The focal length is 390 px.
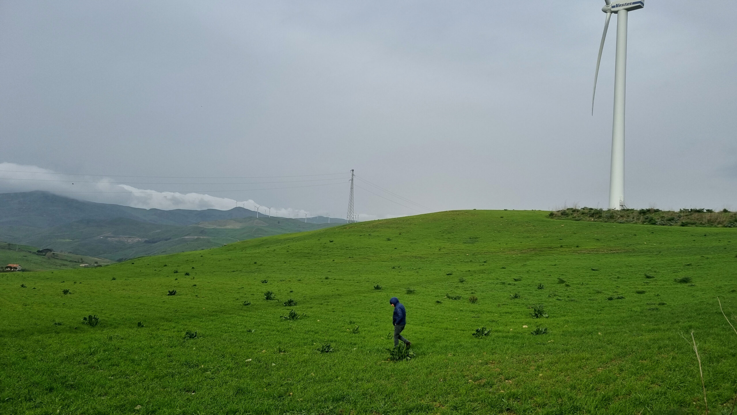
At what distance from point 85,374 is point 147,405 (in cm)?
420

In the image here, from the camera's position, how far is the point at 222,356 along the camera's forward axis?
17.2 metres

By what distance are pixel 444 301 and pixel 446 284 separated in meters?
6.84

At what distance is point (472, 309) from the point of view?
82.5 ft

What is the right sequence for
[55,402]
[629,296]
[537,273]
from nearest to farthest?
1. [55,402]
2. [629,296]
3. [537,273]

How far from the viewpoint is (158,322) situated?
75.0 ft

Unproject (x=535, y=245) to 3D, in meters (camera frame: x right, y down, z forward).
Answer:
(23.32, 5.36, 54.72)

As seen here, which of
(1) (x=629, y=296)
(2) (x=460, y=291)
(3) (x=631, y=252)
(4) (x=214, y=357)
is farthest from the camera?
(3) (x=631, y=252)

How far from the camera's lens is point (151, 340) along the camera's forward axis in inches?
753

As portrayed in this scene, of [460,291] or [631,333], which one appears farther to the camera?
[460,291]

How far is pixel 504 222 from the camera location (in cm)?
7362

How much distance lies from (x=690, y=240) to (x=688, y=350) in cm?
4569

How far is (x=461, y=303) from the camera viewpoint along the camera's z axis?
27062 mm

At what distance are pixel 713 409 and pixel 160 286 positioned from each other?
40.0 meters

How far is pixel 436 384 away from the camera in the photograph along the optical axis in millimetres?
13461

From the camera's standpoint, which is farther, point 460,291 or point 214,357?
point 460,291

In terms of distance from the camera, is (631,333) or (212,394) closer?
(212,394)

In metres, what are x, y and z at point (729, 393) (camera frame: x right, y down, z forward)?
(9.82, 5.05, 10.66)

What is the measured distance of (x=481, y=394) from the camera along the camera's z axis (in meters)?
12.3

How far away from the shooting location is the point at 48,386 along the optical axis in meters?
13.9

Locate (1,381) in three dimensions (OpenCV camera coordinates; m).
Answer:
(-13.18, 6.24, 14.07)

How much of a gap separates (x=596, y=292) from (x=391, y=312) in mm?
14818

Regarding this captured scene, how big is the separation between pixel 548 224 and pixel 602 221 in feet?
34.5
